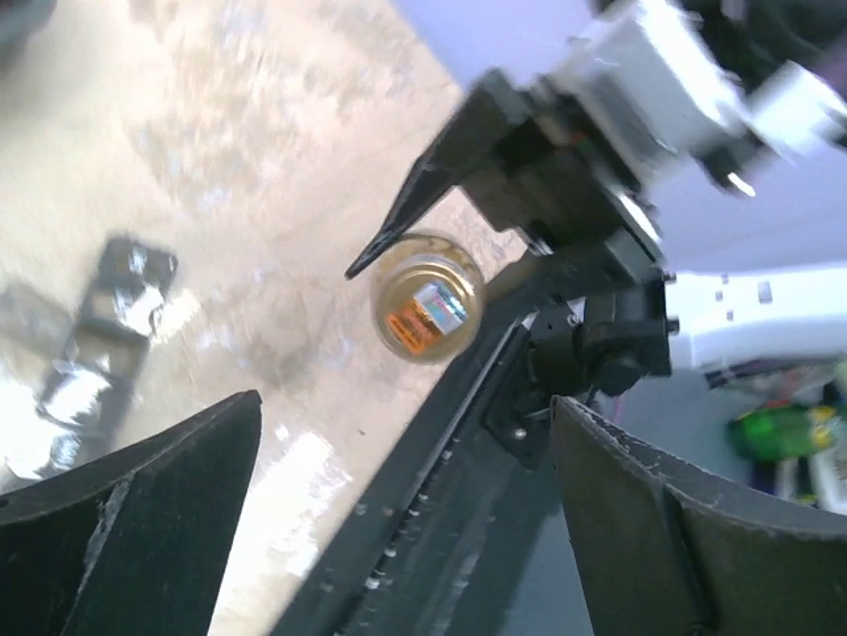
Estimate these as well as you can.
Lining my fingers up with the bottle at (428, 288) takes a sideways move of 0.7 cm to the right.
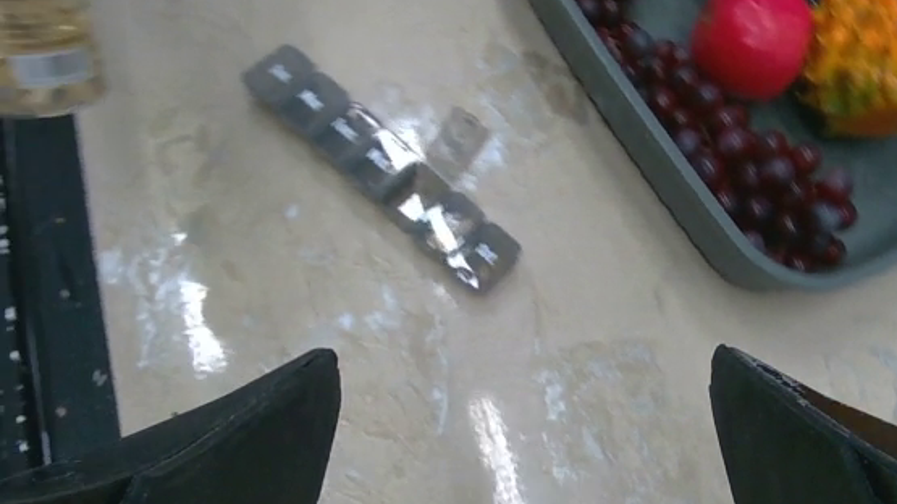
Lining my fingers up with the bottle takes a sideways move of 15.5 cm to the left.
